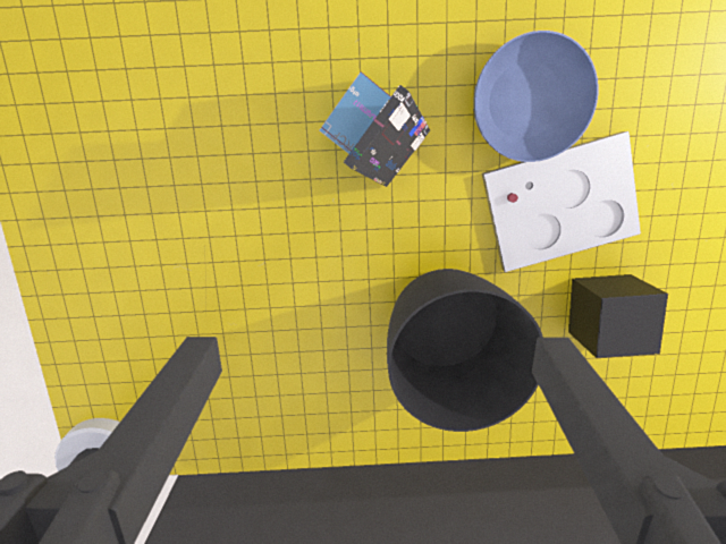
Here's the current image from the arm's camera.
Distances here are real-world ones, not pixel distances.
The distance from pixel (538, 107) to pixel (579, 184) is 8.1 cm.
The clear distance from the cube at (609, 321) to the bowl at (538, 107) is 12.8 cm.
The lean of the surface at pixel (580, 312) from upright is 0°.
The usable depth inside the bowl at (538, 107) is 2.6 cm.
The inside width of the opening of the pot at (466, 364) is 12.7 cm.
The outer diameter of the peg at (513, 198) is 0.8 cm.
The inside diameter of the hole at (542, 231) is 3.5 cm.
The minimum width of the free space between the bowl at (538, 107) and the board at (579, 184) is 0.7 cm.
